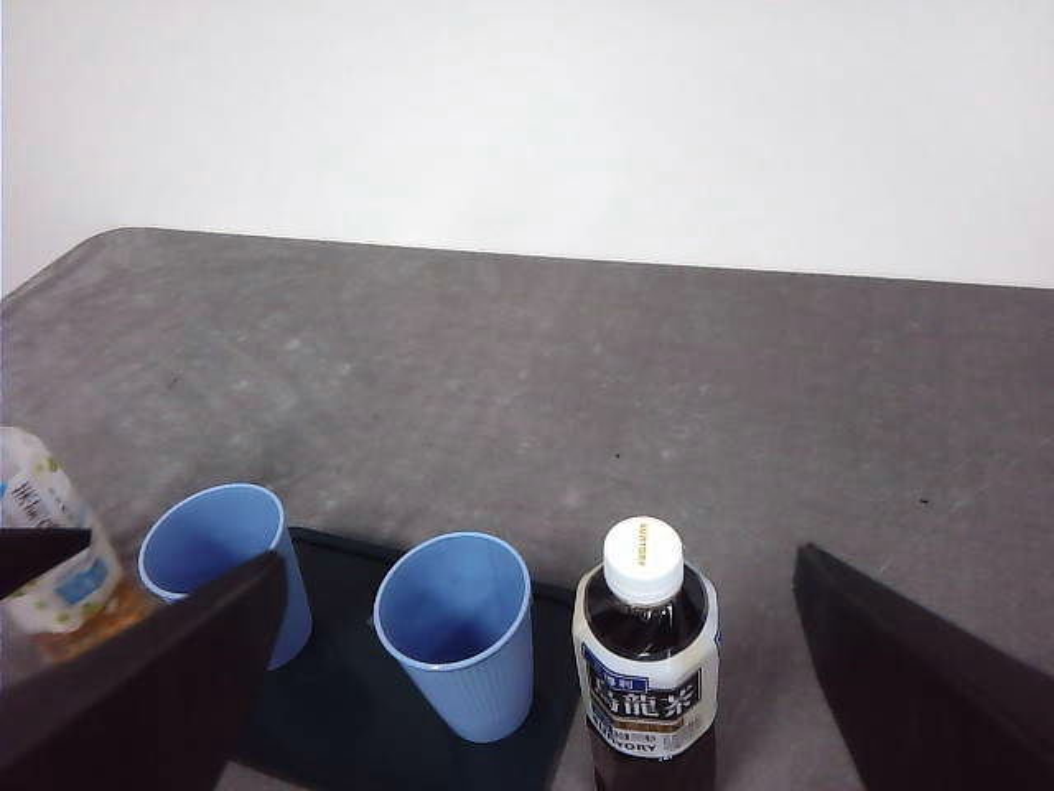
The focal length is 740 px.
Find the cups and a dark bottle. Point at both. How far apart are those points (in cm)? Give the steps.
Cups: at (214, 554), depth ≈ 47.9 cm
Dark bottle: at (648, 676), depth ≈ 29.1 cm
Gap in the image plane ≈ 25.1 cm
Depth gap = 47.9 - 29.1 = 18.8 cm
Straight-line distance = √(gap in the image plane² + depth gap²) = √(25.1² + 18.8²) = 31.4 cm
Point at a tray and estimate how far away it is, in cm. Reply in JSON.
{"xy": [356, 701], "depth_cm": 46.5}
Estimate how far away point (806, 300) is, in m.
0.73
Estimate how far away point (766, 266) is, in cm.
77.3
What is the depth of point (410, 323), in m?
0.77
